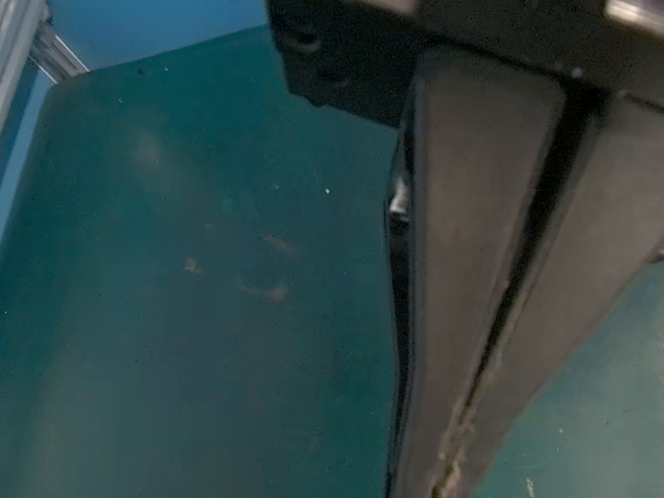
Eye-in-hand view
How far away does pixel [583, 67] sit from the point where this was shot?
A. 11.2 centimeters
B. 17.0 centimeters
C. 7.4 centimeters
C
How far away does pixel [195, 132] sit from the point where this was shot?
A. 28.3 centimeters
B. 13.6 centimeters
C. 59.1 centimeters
C
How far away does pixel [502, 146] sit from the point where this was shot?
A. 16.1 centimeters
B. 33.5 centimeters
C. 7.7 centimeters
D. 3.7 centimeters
C
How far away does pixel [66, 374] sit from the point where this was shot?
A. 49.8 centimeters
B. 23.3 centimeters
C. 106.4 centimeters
A
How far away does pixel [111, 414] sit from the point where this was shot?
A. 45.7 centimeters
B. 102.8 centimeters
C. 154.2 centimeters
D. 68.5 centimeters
A
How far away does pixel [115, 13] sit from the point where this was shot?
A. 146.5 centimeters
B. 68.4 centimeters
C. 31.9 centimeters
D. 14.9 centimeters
B
